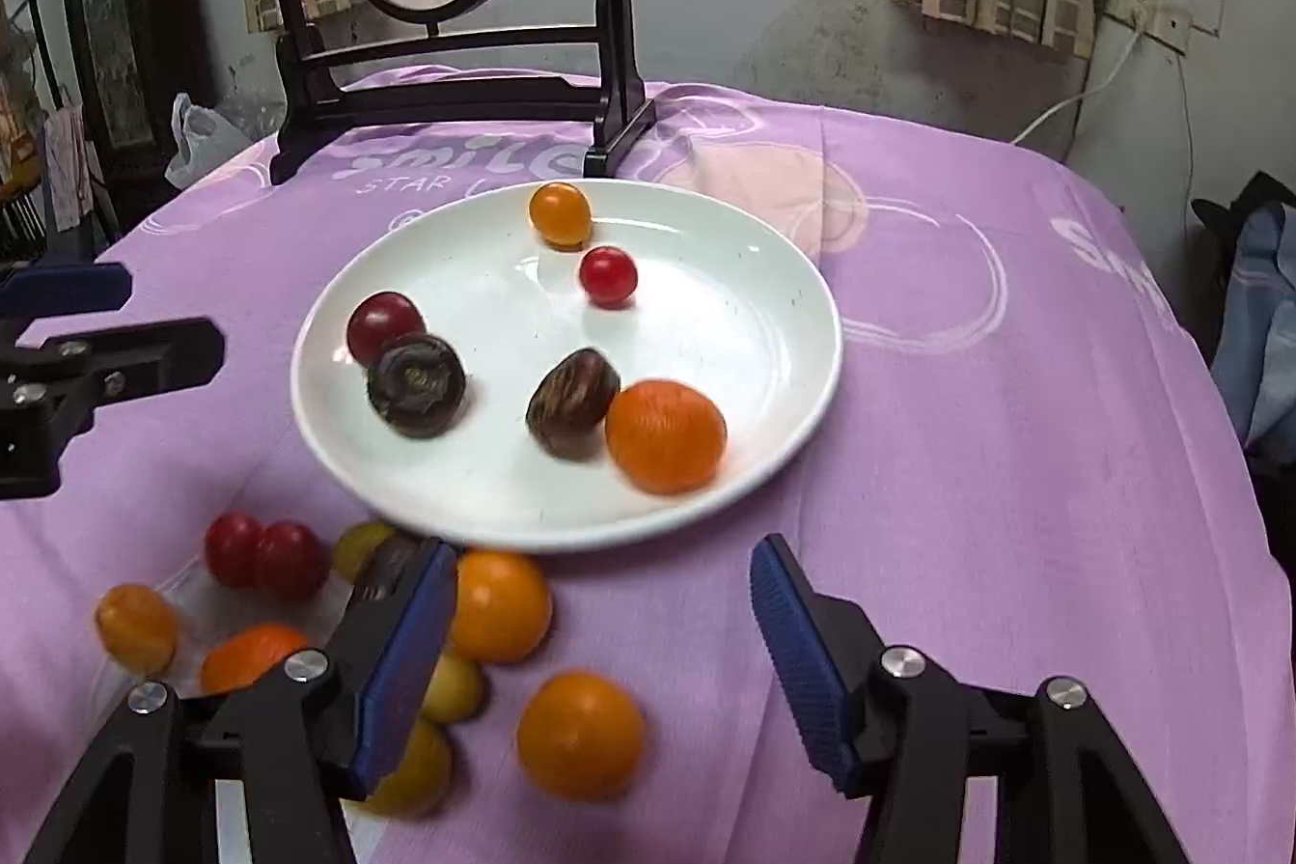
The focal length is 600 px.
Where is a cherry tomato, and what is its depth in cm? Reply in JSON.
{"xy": [609, 276], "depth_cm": 29.0}
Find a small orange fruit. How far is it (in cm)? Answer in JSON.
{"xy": [561, 213], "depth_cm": 32.7}
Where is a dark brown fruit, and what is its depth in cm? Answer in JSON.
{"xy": [573, 402], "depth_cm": 22.0}
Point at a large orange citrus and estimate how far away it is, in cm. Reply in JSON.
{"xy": [667, 435], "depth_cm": 20.3}
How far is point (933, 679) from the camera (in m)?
0.07
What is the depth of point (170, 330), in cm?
11.8
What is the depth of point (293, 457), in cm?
24.9
